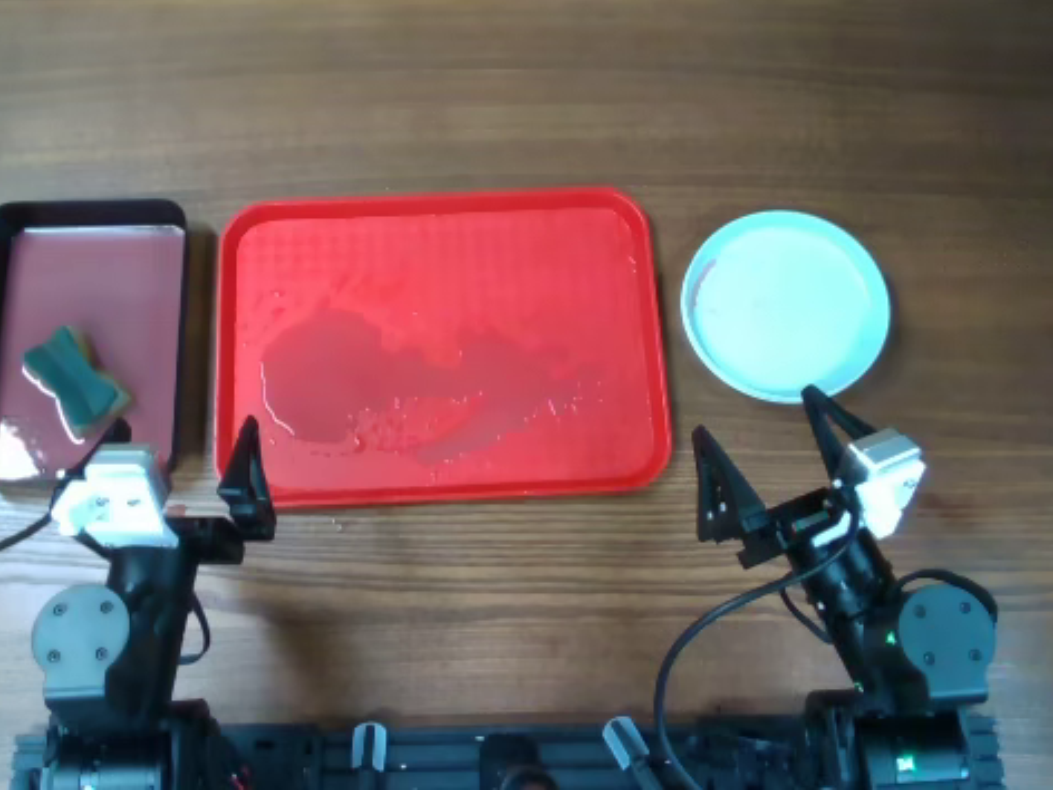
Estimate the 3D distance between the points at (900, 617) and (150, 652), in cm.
44.7
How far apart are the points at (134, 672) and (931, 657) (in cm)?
46.7
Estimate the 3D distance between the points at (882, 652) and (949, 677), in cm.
4.5
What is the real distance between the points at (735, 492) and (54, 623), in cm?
42.9
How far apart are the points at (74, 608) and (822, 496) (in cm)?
47.6
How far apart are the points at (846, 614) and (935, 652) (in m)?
0.096
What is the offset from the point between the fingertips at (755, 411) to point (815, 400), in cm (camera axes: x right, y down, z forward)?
4.7, -0.8, 1.0
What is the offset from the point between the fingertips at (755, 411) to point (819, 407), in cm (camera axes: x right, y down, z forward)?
4.9, -0.3, 0.8
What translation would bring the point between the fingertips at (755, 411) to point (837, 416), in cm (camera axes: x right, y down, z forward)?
5.7, 0.3, -0.6
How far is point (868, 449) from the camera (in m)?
0.712
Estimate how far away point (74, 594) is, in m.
0.596
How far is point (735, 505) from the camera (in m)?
0.668
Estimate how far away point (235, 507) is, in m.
0.704
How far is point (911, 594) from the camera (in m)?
0.594
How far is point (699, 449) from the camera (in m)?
0.718
